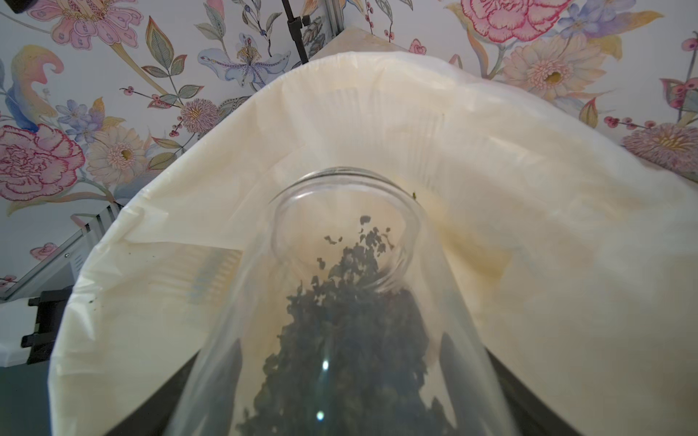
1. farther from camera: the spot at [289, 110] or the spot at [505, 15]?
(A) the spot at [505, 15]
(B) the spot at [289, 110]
A
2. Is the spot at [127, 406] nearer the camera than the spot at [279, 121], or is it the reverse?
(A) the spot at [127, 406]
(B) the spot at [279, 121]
A
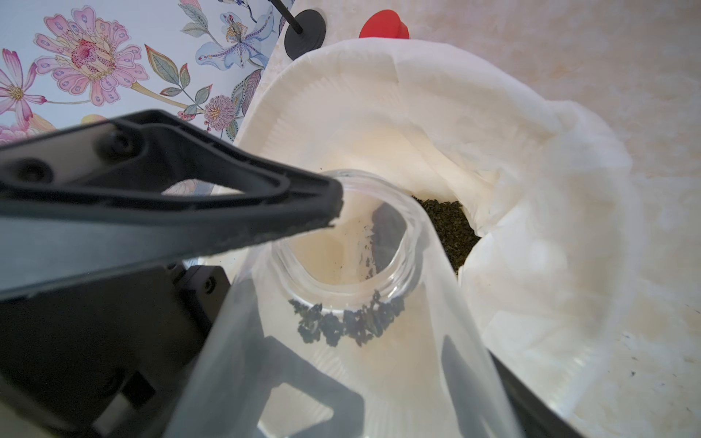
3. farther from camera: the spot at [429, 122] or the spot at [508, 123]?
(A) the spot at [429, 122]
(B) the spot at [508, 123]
A
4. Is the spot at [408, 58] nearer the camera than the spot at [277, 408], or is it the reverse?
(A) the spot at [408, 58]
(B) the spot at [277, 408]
B
